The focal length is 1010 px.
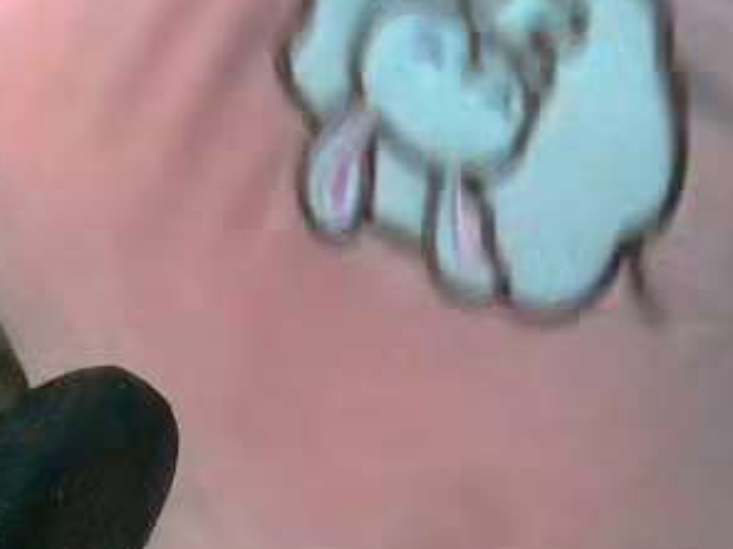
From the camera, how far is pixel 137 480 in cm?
9.3

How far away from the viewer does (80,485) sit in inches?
3.09

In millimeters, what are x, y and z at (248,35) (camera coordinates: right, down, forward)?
(-28, -57, 248)

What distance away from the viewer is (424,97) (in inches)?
9.23

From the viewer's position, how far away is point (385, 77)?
237 millimetres

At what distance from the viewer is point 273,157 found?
0.250 meters

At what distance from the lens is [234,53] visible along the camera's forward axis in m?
0.249

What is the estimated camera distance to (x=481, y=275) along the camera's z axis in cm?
23.9

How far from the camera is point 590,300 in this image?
0.771 feet

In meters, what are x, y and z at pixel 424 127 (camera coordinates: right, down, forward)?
(0.014, -0.034, 0.235)

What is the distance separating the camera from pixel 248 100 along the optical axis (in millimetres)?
250

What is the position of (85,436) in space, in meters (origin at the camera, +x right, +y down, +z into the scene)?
(-0.023, 0.013, 0.082)
